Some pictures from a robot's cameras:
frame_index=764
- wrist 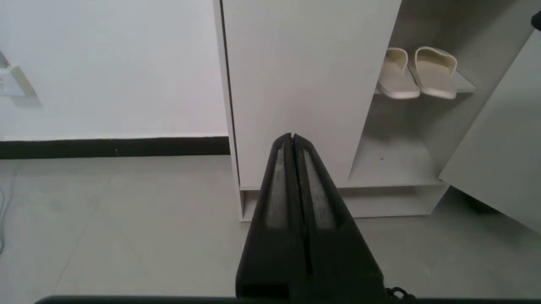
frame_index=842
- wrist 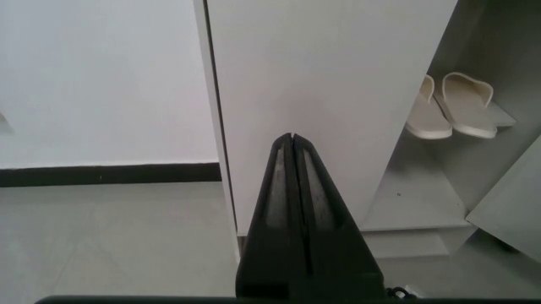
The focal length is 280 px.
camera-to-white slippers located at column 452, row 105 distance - 0.526 metres
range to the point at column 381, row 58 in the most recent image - 0.341 metres
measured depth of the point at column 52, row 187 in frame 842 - 0.886 metres
